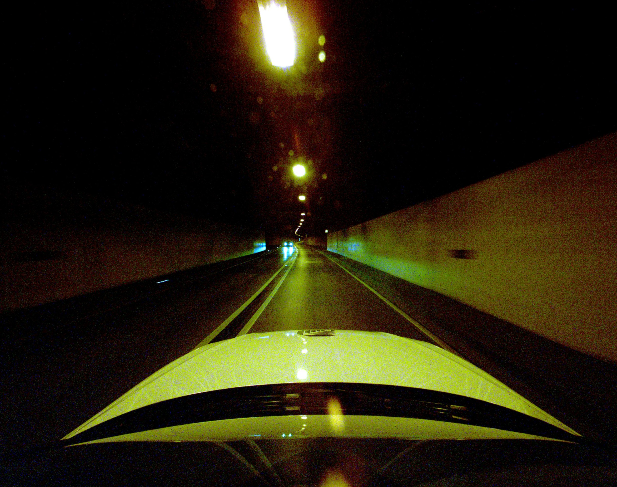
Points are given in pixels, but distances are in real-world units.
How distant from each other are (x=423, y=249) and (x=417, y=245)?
0.42 meters

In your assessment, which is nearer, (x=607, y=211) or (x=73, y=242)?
(x=607, y=211)

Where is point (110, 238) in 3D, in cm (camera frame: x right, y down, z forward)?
(-617, -10, 704)

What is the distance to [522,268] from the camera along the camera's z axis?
12.3 feet

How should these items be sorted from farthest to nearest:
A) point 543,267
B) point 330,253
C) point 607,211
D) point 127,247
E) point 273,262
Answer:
point 330,253, point 273,262, point 127,247, point 543,267, point 607,211

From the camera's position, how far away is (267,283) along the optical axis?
833 centimetres

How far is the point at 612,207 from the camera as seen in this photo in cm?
262

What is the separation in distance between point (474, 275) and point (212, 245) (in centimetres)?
1399

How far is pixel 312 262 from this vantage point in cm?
1641

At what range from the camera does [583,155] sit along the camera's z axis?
289 cm

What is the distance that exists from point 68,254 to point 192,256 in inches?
251

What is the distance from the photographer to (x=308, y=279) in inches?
365

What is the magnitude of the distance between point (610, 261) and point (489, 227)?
1898mm

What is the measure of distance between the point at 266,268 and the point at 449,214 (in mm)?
9651

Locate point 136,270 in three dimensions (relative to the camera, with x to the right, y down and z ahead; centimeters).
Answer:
(-623, 100, 816)

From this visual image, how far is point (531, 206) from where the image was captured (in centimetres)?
361

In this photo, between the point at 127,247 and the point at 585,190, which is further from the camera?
the point at 127,247

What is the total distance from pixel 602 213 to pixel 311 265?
40.0 feet

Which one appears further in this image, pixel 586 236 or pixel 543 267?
pixel 543 267

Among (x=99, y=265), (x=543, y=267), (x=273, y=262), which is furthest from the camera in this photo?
(x=273, y=262)

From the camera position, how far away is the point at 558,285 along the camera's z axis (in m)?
3.18

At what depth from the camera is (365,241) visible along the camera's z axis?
14257mm

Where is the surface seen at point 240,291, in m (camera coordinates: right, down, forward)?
(-2.22, 1.50, 7.08)
